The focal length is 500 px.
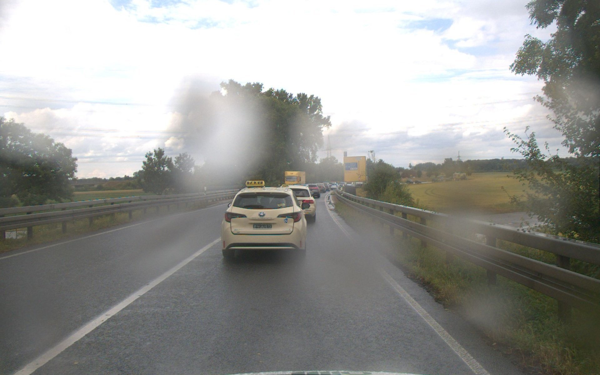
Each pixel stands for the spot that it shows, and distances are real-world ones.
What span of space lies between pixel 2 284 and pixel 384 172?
90.1 feet

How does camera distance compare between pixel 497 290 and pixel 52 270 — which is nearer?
pixel 497 290

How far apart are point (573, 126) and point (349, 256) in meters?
4.97

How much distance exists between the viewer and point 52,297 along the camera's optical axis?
677 cm

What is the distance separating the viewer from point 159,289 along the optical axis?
751 centimetres

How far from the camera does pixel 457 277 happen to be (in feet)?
24.5

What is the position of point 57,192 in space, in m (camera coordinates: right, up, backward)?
(-24.77, -0.81, -50.56)

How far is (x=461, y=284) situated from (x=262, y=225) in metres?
4.04

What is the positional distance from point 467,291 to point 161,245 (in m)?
8.19

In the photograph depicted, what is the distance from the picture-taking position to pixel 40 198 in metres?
46.5

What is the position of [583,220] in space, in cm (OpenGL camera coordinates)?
(430, -53, -778)

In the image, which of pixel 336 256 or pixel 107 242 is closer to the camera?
pixel 336 256

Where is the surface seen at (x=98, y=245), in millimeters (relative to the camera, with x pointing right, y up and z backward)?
(-5207, -1457, -12727)

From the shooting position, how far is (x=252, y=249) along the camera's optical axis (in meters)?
9.63

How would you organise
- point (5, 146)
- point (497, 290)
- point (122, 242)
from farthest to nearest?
point (5, 146)
point (122, 242)
point (497, 290)

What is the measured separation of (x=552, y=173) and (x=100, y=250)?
31.2 feet

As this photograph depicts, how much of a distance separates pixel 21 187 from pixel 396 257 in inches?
1892

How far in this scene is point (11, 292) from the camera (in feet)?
23.4

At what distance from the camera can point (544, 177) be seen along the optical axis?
26.5 feet

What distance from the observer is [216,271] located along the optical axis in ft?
30.9

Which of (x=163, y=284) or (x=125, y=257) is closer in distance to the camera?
(x=163, y=284)

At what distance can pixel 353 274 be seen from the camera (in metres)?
8.72

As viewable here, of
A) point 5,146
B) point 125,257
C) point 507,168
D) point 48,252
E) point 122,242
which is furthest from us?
point 5,146
